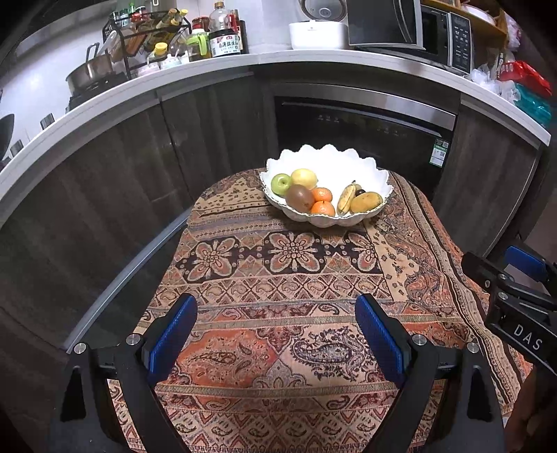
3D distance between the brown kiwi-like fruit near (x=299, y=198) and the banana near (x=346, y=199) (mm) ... 101
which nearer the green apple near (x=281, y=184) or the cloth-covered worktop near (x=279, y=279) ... cloth-covered worktop
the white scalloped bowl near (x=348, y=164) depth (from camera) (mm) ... 499
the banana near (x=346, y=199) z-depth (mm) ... 416
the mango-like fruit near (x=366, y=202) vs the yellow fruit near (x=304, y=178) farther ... yellow fruit
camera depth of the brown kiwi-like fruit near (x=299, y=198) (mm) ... 398
